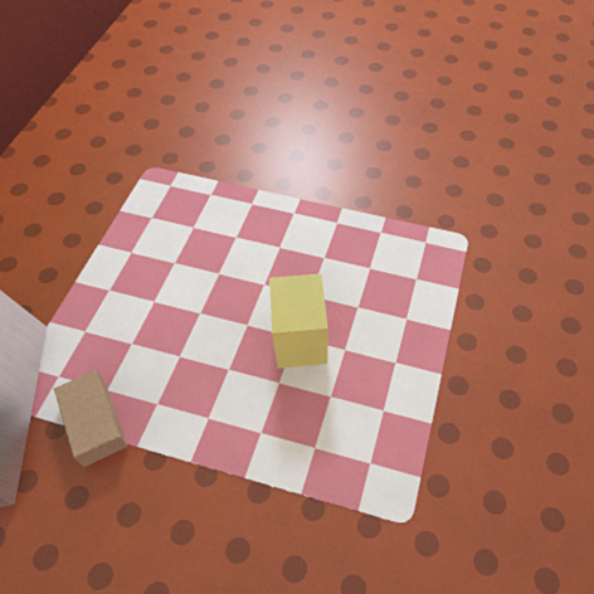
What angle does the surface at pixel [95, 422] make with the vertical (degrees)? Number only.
90
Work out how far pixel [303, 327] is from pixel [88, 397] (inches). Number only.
7
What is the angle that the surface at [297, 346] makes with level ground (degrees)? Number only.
90
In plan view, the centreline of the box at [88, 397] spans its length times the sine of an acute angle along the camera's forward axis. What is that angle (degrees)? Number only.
64
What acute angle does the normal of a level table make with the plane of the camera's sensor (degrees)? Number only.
57
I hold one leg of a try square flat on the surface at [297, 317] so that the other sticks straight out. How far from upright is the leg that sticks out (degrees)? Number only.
0
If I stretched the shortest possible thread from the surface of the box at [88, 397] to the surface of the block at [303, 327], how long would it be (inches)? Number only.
5
